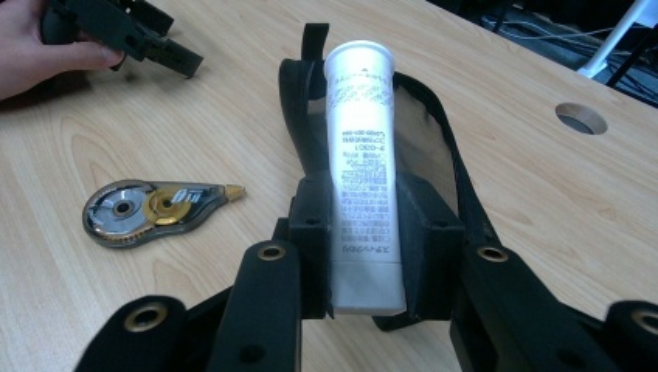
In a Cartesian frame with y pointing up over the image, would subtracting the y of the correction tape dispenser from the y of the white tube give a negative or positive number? Positive.
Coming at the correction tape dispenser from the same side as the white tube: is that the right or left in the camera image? Right.
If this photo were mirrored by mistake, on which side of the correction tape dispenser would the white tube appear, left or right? Left.
